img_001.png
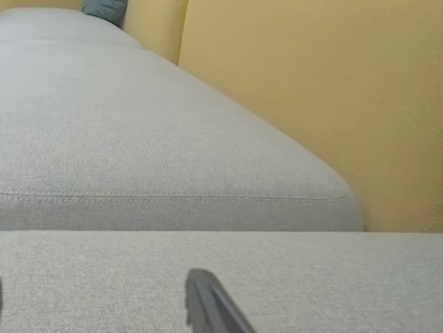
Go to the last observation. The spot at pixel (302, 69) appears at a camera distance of 94.7 cm.
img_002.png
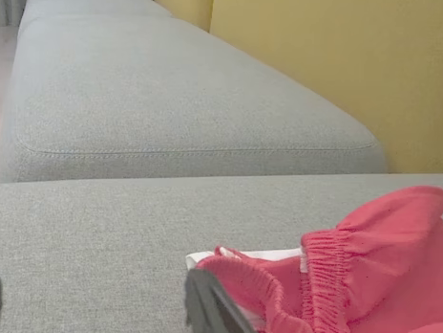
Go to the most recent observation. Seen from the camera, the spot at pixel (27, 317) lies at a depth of 24.4 cm.
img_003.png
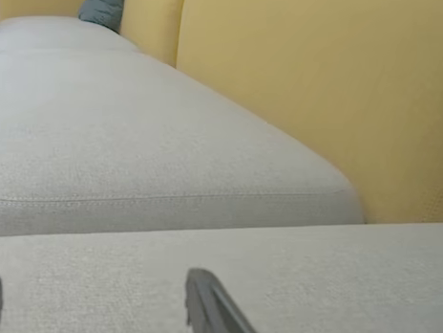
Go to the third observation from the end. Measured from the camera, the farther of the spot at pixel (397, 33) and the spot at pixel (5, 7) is the spot at pixel (5, 7).
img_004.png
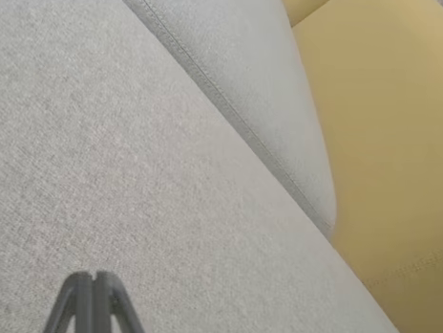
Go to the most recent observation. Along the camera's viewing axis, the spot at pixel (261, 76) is 75.0 cm out.
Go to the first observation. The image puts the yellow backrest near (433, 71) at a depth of 69.2 cm.
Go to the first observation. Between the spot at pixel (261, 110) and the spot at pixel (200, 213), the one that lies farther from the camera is the spot at pixel (261, 110).
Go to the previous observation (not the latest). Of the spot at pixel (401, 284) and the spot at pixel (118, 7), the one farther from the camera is the spot at pixel (118, 7).
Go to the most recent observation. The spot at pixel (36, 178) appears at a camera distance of 18.8 cm.
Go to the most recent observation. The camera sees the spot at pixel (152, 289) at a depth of 21.7 cm.
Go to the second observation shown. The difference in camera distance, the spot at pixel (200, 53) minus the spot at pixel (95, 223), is 69.7 cm.
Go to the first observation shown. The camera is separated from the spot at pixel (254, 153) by 69.8 cm.
